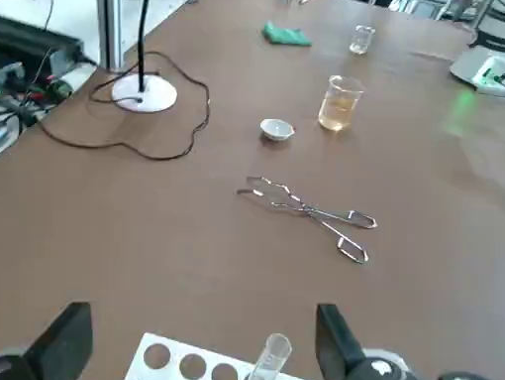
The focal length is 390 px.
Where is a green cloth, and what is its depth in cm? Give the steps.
Position in the image: (276, 35)
Endpoints: (262, 30), (311, 43)
Size in pixels = √((311 - 262)² + (43 - 30)²) = 51 px
Actual size ≈ 16.3 cm
Depth = focal length · actual size / size in pixels = 390 · 16.3 / 51 = 124.6 cm
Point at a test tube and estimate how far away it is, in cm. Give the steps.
Position in the image: (276, 351)
Endpoints: (256, 362), (278, 373)
Size in pixels = √((278 - 256)² + (373 - 362)²) = 25 px
Actual size ≈ 1.9 cm
Depth = focal length · actual size / size in pixels = 390 · 1.9 / 25 = 29.6 cm
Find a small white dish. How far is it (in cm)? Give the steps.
Position in the image: (276, 129)
Endpoints: (262, 130), (294, 130)
Size in pixels = 294 - 262 = 32 px
Actual size ≈ 6.7 cm
Depth = focal length · actual size / size in pixels = 390 · 6.7 / 32 = 81.7 cm
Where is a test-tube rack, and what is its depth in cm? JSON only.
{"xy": [175, 377], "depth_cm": 32.4}
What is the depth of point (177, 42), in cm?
109.3
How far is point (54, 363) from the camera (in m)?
0.111
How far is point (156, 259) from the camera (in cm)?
52.5
